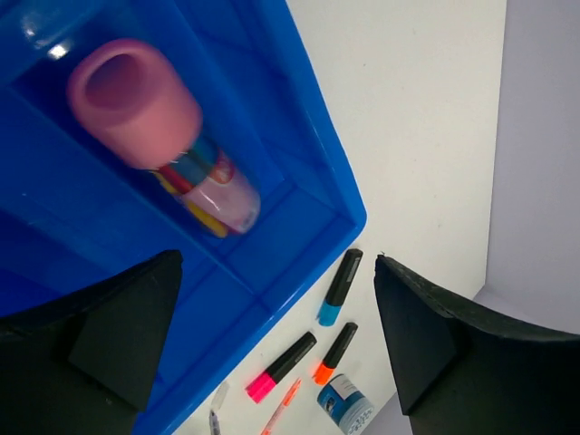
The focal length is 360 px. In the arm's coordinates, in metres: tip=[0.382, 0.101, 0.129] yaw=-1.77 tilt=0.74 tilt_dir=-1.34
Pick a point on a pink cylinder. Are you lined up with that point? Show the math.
Pink cylinder: pixel (136, 100)
Going straight down, the gripper lands at: (198, 195)
Error right in the image ≈ -0.021 m
Error up in the image ≈ 0.056 m
Image right, in the arm's axes = (cos(yaw), sin(yaw)) = (cos(-1.77), sin(-1.77)) = (-0.198, -0.980)
Image up, in the arm's axes = (-sin(yaw), cos(yaw)) = (0.980, -0.198)
Move = error right · image right + error up · image up = -0.021 · (-0.198, -0.980) + 0.056 · (0.980, -0.198) = (0.059, 0.009) m
New position = tip + move = (0.382, 0.101) + (0.059, 0.009) = (0.441, 0.110) m
Length of the move = √(0.059² + 0.009²) = 0.060 m
Lined up (within 0.02 m)? 0.060 ≥ 0.02, so no
